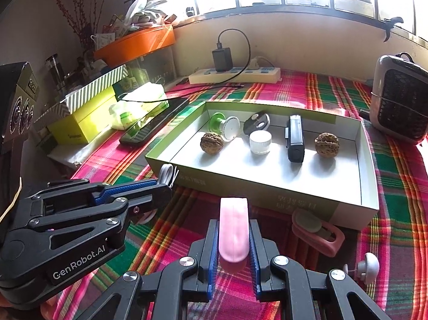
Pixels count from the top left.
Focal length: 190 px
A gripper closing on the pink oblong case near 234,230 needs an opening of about 17 millimetres.
